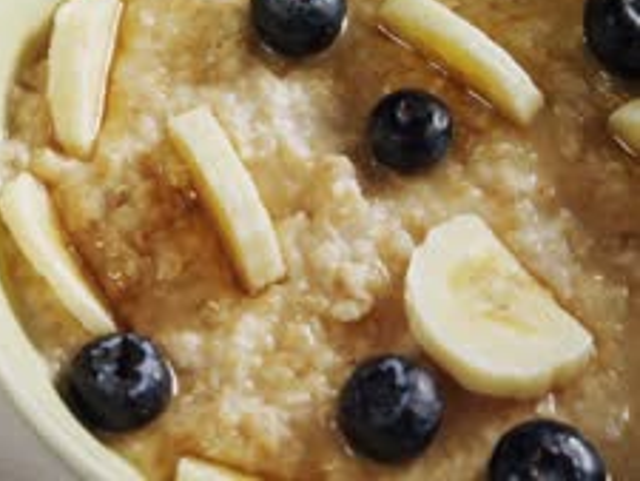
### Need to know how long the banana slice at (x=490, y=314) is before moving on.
1.2 in

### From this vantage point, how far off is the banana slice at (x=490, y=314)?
20.9 in

